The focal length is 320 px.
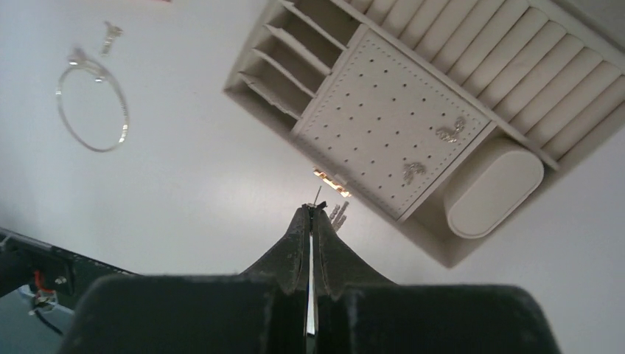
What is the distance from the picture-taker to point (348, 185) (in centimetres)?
24.5

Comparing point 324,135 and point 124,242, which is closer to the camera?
point 324,135

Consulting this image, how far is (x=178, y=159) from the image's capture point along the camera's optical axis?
15.12 inches

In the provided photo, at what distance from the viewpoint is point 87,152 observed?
42.4 cm

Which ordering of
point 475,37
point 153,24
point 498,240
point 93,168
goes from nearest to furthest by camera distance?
point 475,37
point 498,240
point 153,24
point 93,168

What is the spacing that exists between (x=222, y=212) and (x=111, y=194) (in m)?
0.175

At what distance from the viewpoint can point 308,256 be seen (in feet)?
0.306

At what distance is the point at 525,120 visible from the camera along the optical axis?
0.206 m

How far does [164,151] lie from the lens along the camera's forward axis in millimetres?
387

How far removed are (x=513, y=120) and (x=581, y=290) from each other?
20.8cm

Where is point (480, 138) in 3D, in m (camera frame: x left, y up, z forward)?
(-0.110, 0.026, 0.209)

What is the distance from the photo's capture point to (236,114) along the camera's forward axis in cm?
34.3

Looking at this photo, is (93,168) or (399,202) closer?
(399,202)

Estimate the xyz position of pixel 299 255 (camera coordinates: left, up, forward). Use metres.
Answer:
(0.004, -0.022, 0.091)

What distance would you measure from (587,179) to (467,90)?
0.153 m

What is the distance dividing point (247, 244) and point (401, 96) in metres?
0.266

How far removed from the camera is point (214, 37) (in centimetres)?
32.3
